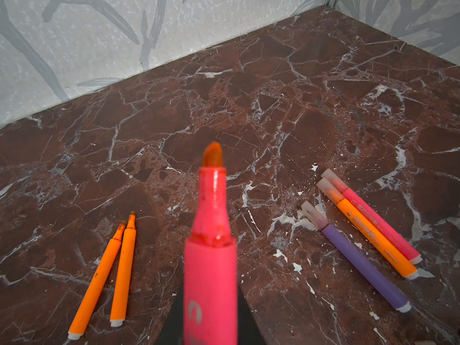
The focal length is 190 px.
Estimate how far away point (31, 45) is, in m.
0.376
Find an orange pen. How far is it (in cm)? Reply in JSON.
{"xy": [129, 241], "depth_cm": 25.1}
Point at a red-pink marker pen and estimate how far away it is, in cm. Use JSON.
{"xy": [211, 250], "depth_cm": 5.1}
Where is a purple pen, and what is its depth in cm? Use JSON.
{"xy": [376, 278], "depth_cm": 20.8}
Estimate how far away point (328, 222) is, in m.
0.240
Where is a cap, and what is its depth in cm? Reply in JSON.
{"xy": [326, 187], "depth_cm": 26.9}
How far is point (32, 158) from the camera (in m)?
0.355
